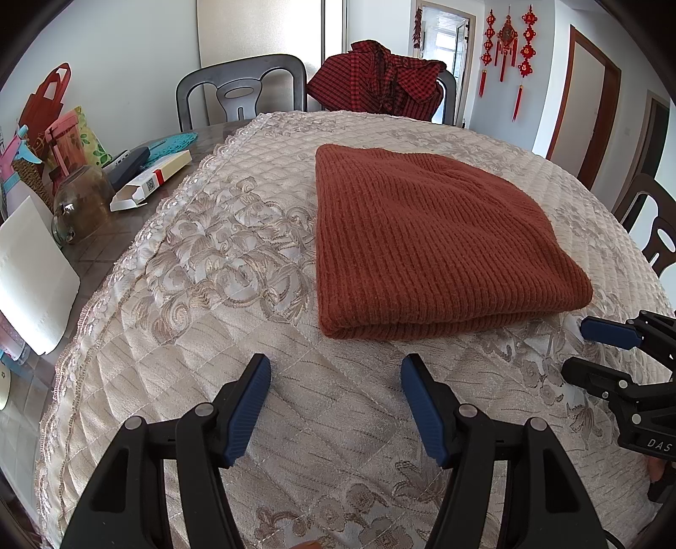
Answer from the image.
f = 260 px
(1) Of the spot at pixel x=309, y=74 and the spot at pixel x=235, y=331, which has the smaller depth?
Solution: spot at pixel x=235, y=331
(2) Is the spot at pixel x=376, y=151 farther from the camera than the spot at pixel x=505, y=355? (yes/no)
Solution: yes
(3) From this vantage point, how far off is the spot at pixel x=513, y=145? I need it in mm. A rough figure will do. Number only.
Solution: 459
(4) Depth to the spot at pixel x=391, y=224, please. I need it in mm. A rough figure will do. Number only.
Solution: 129
